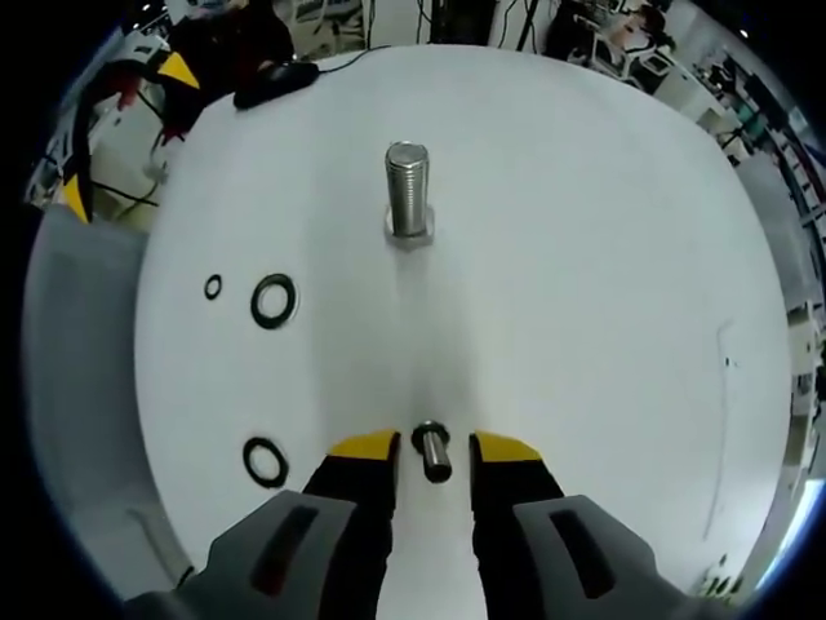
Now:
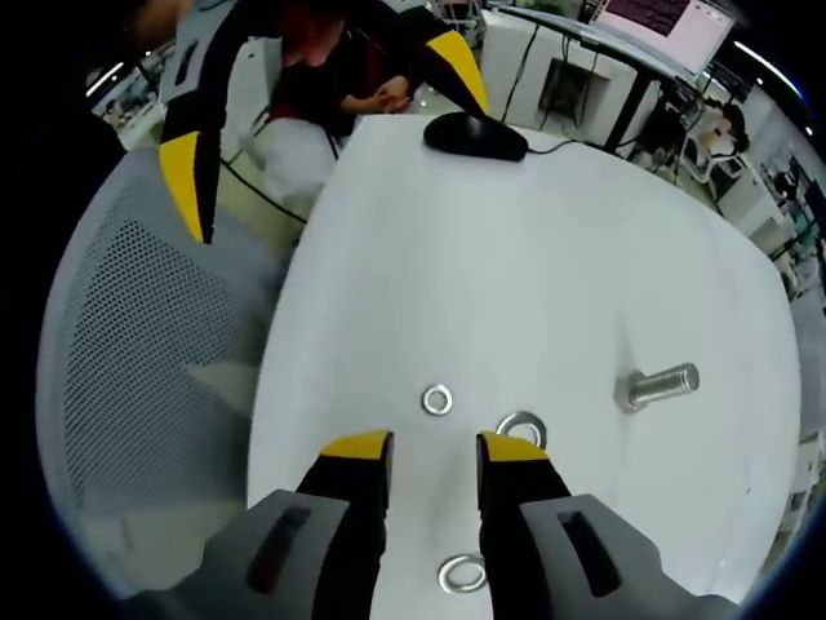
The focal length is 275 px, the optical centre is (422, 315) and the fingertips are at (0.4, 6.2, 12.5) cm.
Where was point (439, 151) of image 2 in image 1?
[245, 109]
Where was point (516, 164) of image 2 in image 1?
[307, 90]
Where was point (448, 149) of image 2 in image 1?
[251, 103]
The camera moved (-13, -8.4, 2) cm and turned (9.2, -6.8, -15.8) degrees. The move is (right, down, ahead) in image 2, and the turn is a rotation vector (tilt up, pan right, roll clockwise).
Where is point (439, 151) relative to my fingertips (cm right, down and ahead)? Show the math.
Match in image 1: (245, 109)
Lens distortion: too large to triangulate
Estimated depth ~ 24.5 cm
Right of the camera ~ 1.7 cm
Down from the camera ~ -16.8 cm
From the fingertips = (right, down, depth) - fingertips = (1.7, -16.8, 24.5) - (0.4, 6.2, 12.5) = (1.3, -23.0, 12.0) cm
If I closed now, would that point be between the fingertips? no
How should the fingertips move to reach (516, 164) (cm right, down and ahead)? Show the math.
Match in image 1: (307, 90)
Lens distortion: too large to triangulate
Estimated depth ~ 24.0 cm
Right of the camera ~ 9.7 cm
Down from the camera ~ -15.5 cm
From the fingertips = (right, down, depth) - fingertips = (9.7, -15.5, 24.0) - (0.4, 6.2, 12.5) = (9.3, -21.7, 11.5) cm
If I closed now, would that point be between the fingertips? no
